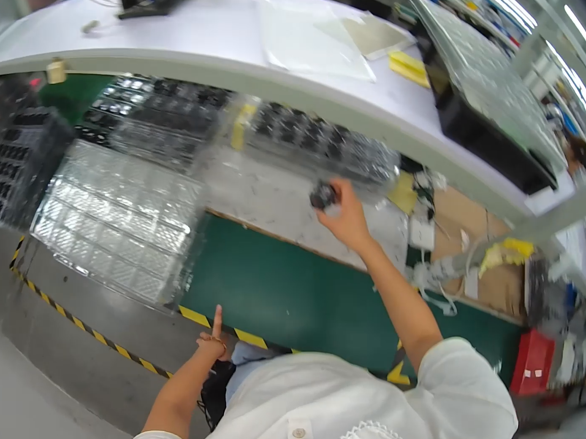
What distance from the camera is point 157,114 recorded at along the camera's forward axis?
2.134ft

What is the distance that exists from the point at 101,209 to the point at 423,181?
104.9cm

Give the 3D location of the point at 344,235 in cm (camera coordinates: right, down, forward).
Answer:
(8.9, 2.7, 43.9)

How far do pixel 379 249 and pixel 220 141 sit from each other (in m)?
0.602

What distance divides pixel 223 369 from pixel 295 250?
35.9 cm

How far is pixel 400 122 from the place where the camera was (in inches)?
12.92

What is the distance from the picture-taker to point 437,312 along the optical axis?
2.456 ft

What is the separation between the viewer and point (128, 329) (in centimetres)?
119.6

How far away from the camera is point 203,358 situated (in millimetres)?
422

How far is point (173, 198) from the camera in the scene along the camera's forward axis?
1.803ft

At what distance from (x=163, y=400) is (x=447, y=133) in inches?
22.81

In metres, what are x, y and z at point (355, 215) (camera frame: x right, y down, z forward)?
(0.108, -0.007, 0.440)

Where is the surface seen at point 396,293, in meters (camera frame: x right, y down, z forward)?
(0.169, 0.115, 0.382)

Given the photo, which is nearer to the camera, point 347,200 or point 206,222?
point 347,200

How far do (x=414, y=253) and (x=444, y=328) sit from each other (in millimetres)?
305

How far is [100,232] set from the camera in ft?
1.625

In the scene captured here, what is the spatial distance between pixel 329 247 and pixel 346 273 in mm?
85

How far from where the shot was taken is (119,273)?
0.476 m

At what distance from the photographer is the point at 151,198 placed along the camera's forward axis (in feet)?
1.781
